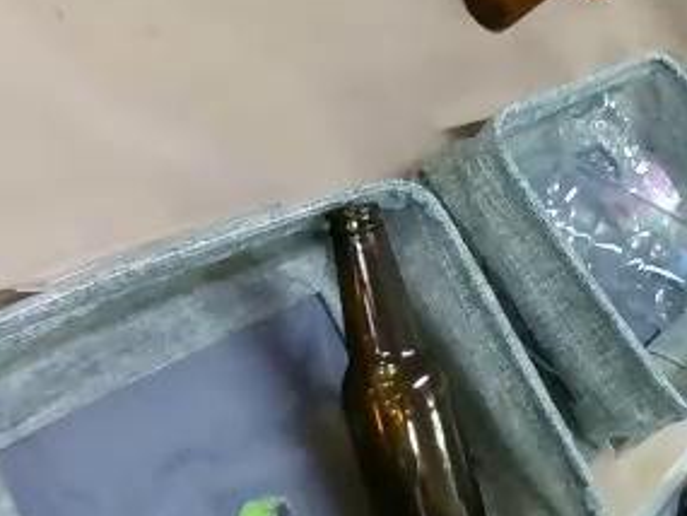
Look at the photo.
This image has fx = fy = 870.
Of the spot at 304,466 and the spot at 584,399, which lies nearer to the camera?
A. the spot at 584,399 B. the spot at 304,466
B. the spot at 304,466
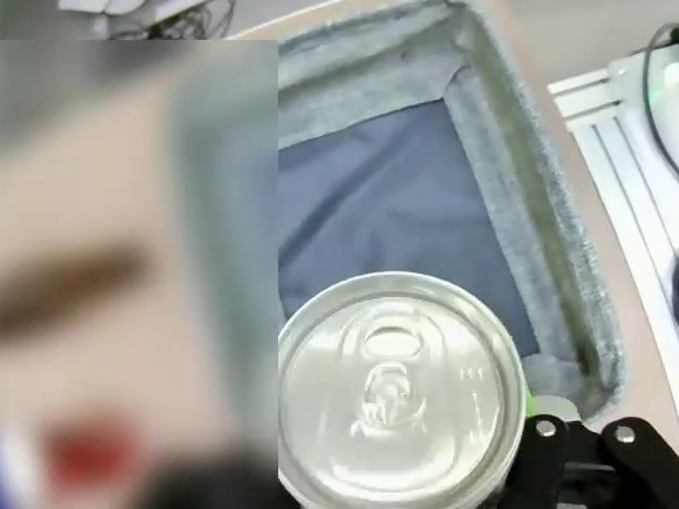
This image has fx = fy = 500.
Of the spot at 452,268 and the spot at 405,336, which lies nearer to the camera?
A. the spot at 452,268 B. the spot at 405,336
B. the spot at 405,336
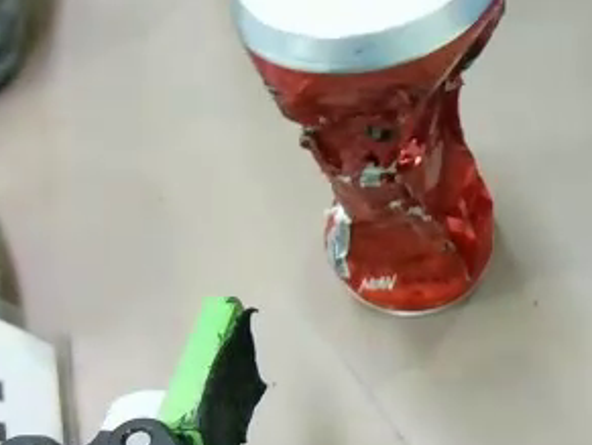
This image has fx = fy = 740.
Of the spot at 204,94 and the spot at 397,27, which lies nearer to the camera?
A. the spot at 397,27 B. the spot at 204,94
A. the spot at 397,27
